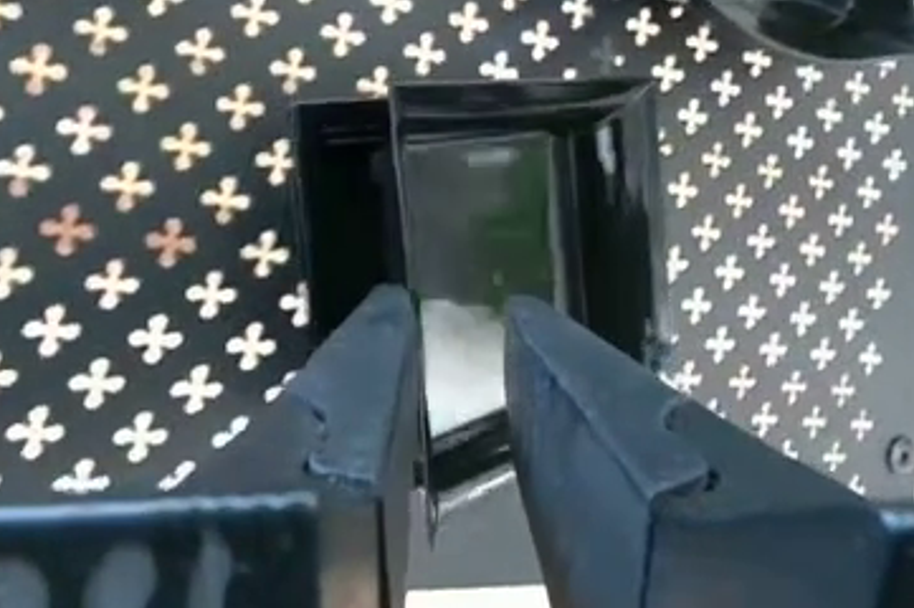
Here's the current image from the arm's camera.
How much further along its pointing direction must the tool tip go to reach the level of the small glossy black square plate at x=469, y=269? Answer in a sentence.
Counting only the direction the gripper points, the small glossy black square plate at x=469, y=269 is ahead of the jaw tips by 0.039 meters.
